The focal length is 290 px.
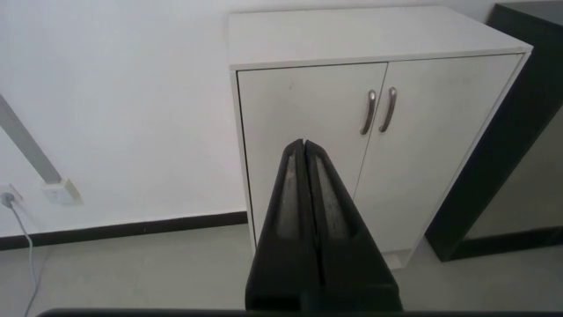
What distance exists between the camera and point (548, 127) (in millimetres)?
594

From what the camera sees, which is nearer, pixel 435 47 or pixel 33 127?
pixel 435 47

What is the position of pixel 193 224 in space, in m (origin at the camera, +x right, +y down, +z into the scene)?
(-0.311, 0.226, 1.028)

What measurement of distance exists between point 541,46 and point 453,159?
0.280 m

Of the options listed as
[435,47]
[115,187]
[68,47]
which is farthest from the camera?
[115,187]

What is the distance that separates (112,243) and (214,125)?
60.1cm

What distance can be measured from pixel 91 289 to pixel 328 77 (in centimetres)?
96.2

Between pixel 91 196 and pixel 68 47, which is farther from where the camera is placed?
pixel 91 196

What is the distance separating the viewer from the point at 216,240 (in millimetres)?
1011

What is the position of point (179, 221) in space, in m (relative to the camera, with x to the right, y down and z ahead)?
(-0.353, 0.208, 1.005)

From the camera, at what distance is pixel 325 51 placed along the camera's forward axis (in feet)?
1.453

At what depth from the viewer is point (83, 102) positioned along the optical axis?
689mm

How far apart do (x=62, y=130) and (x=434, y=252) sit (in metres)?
1.185

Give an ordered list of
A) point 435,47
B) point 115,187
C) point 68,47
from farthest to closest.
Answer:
point 115,187, point 68,47, point 435,47

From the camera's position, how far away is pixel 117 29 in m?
0.600

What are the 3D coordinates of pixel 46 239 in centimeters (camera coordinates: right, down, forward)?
(-79.5, 26.3, 97.4)

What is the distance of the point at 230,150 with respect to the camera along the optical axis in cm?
84.3

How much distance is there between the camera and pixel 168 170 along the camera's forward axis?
2.826 ft

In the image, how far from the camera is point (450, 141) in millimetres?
580

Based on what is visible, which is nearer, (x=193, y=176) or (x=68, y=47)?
(x=68, y=47)

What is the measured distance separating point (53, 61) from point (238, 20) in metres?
0.418

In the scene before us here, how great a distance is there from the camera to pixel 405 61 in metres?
0.448

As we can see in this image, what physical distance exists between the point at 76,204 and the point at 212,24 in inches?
28.09
